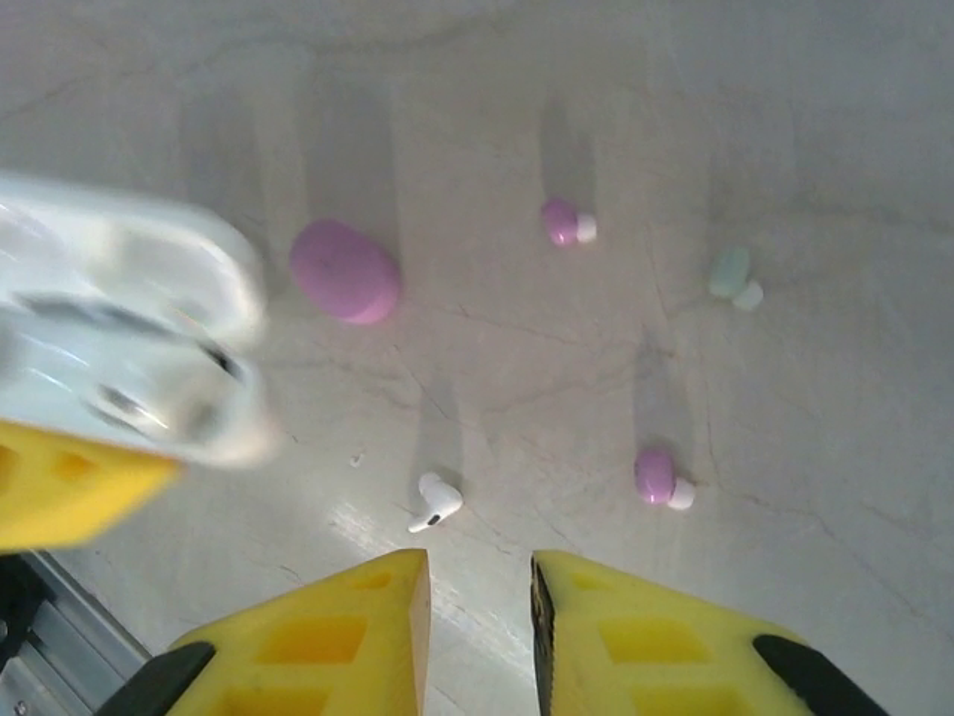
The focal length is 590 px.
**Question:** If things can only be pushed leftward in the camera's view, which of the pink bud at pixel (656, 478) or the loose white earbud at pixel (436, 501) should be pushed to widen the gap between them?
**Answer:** The loose white earbud.

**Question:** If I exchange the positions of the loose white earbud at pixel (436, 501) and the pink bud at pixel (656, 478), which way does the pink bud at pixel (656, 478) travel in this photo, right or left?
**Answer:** Left.

